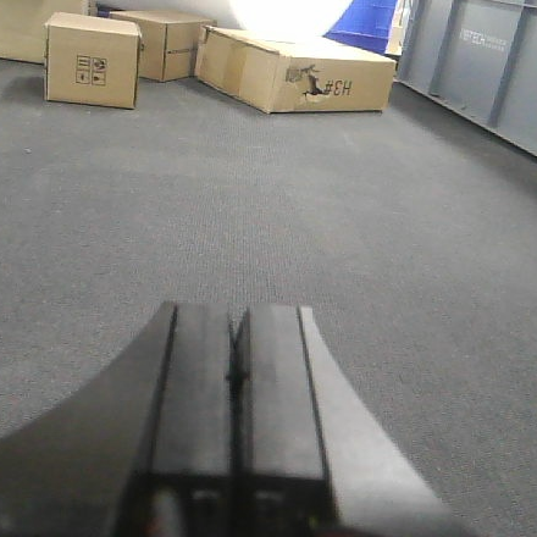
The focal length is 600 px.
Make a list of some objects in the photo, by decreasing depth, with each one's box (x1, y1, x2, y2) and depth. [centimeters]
brown cardboard box: [110, 11, 215, 82], 98.7 cm
brown cardboard box: [195, 27, 395, 112], 91.9 cm
brown cardboard box: [45, 12, 140, 109], 77.6 cm

